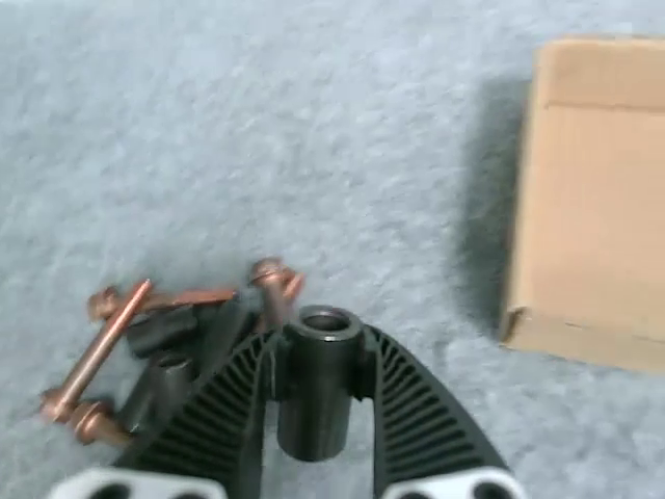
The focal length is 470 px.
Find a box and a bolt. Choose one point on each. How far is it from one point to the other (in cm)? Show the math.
Box: at (585, 293), depth ≈ 20.9 cm
Bolt: at (90, 421), depth ≈ 20.4 cm
Gap in the image plane ≈ 22.4 cm
Depth gap = 20.9 - 20.4 = 0.5 cm
Straight-line distance = sqrt(gap in the image plane^2 + depth gap^2) = sqrt(22.4^2 + 0.5^2) = 22.4 cm
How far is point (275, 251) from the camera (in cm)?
24.9
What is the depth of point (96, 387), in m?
0.226
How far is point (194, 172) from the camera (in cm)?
28.8
